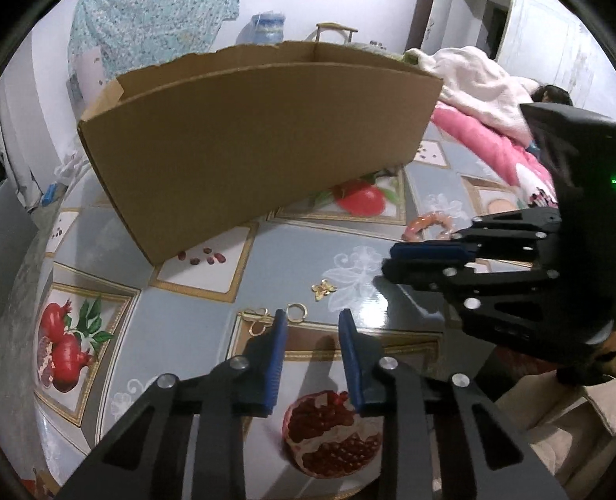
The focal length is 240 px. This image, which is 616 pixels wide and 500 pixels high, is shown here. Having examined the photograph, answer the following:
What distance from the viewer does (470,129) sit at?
11.90 inches

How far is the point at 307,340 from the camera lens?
0.400ft

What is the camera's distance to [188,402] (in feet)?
0.189

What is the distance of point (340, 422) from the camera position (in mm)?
97

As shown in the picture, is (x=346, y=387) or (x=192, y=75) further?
(x=192, y=75)

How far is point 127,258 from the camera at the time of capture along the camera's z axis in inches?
5.50

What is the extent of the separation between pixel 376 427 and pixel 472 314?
0.249 feet

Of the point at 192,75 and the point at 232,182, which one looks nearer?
the point at 232,182

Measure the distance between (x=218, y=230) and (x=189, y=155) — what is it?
6.2 cm

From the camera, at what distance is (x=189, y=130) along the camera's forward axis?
3.63 inches

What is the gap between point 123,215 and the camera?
99 mm

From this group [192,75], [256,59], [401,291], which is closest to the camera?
[401,291]

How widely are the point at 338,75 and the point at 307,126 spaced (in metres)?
0.038

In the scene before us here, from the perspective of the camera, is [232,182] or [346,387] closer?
[346,387]

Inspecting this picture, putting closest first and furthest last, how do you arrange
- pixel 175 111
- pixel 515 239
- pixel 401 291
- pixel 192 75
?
pixel 175 111 → pixel 515 239 → pixel 401 291 → pixel 192 75

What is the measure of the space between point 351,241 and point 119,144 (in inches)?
5.93

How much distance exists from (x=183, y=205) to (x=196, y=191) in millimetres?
12

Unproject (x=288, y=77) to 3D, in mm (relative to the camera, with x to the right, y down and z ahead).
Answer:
(-10, -87, 98)

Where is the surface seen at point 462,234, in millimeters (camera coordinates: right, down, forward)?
(98, -11, 131)

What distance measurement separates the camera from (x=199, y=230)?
0.144m

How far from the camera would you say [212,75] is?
0.255 ft

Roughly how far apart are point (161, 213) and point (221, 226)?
0.150ft

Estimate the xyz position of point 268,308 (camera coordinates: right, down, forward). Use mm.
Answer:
(-22, 33, 131)
